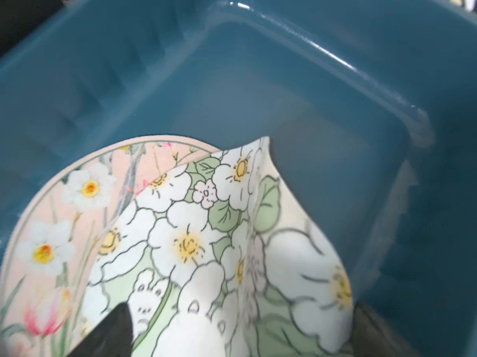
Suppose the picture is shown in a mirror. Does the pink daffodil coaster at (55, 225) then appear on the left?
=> no
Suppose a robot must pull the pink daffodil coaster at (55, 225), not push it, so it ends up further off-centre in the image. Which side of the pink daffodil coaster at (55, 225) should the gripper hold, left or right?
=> left
